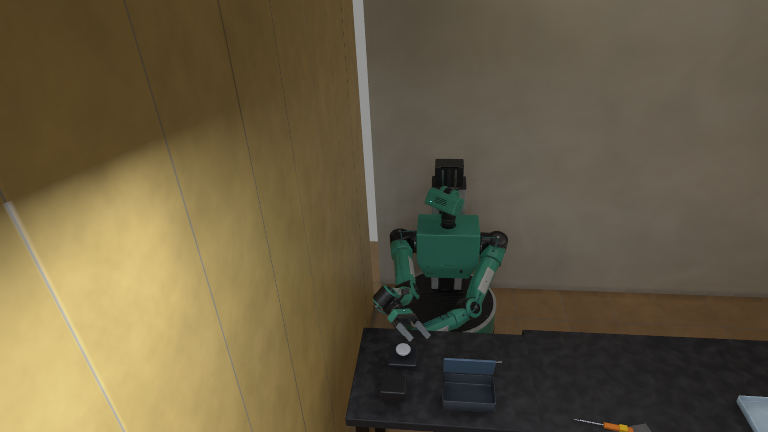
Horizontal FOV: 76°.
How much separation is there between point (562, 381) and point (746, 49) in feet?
6.263

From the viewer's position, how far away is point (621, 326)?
3.004 meters

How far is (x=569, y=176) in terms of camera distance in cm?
286.8

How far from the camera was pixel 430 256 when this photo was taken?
2552mm

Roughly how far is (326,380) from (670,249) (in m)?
2.325

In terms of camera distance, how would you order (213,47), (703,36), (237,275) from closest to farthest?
(213,47) < (237,275) < (703,36)

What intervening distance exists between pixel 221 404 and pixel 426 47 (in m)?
2.087

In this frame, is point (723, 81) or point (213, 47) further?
point (723, 81)

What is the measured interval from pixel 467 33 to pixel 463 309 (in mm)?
1380

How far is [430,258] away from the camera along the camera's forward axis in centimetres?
255.9

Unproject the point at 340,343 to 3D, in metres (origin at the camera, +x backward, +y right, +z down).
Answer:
(-2.197, -0.193, 0.566)

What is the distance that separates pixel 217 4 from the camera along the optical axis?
948mm

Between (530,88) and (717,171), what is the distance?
1169 millimetres

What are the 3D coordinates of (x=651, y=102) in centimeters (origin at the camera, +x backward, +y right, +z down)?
(-259.6, 140.4, -59.6)

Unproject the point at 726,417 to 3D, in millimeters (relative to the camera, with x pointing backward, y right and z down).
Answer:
(-1634, 1131, 666)

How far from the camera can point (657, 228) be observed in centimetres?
298.4

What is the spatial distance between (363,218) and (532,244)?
1.134 metres

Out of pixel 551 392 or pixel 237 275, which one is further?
pixel 551 392

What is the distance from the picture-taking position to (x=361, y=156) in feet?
8.723

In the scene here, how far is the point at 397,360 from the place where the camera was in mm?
1867

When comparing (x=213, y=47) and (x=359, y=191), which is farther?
(x=359, y=191)

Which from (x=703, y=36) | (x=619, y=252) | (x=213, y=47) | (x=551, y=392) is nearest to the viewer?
(x=213, y=47)

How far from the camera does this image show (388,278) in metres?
3.418
